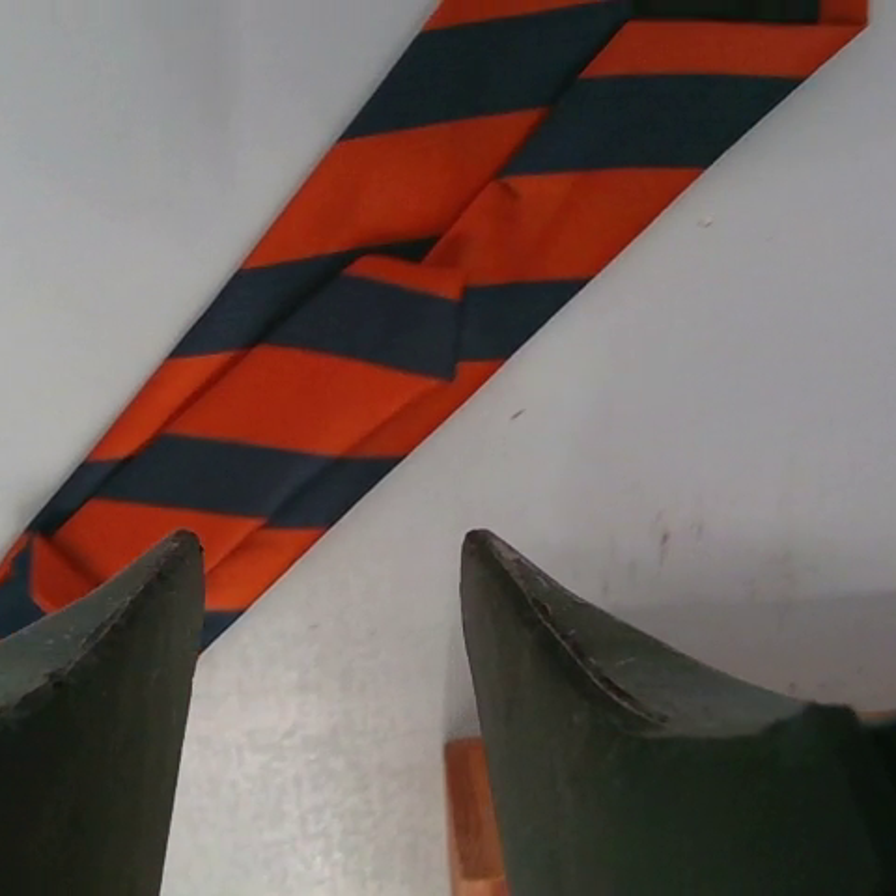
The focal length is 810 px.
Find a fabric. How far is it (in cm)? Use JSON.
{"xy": [559, 107], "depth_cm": 16.9}
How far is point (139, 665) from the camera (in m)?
0.10
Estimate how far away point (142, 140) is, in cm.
18.0
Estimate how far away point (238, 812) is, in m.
0.24
